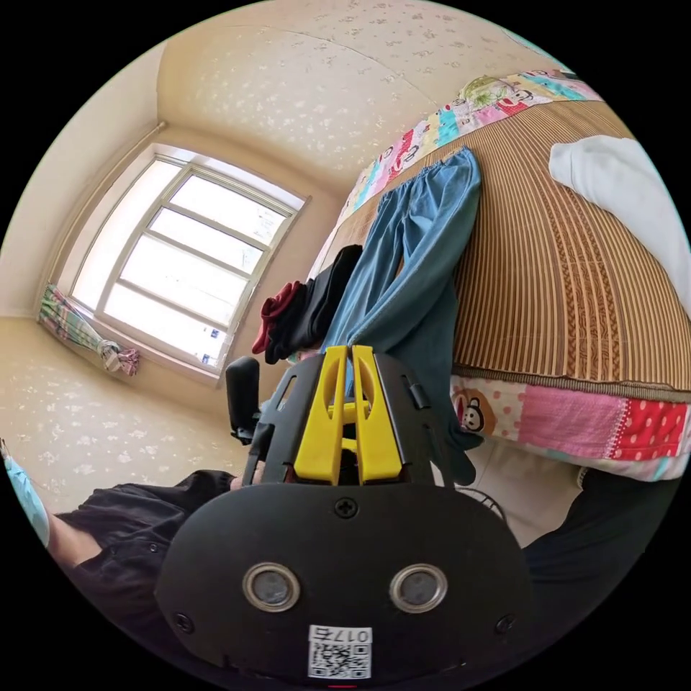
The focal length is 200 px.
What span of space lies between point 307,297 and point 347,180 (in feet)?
5.146

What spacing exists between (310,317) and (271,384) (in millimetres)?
1210

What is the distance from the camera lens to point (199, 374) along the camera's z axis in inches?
54.98

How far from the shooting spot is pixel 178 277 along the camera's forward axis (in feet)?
4.525

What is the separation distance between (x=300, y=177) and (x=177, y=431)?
247.1 cm

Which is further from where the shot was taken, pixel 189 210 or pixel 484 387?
pixel 189 210

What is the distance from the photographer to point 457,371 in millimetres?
223

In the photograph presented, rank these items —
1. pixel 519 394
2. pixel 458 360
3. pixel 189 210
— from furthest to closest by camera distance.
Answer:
pixel 189 210
pixel 458 360
pixel 519 394

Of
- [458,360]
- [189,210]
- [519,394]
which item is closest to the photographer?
[519,394]

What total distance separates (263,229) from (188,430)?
1.902 meters

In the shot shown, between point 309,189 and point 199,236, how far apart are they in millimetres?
1178

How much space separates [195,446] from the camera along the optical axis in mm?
948

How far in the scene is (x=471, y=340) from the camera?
0.217m

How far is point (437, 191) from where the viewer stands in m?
0.360

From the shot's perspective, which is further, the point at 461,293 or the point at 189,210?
the point at 189,210

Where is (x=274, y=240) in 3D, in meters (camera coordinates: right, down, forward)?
(-0.675, -1.097, 1.685)

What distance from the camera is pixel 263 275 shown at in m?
1.553

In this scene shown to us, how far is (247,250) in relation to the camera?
1.647 meters

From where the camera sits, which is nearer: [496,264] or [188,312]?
[496,264]

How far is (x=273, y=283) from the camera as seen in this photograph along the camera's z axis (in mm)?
1595

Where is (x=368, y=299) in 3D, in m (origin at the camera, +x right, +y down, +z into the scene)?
(0.054, -0.121, 0.428)

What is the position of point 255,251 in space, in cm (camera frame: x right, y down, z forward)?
(-86.5, -99.7, 167.9)

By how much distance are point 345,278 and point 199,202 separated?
6.907ft
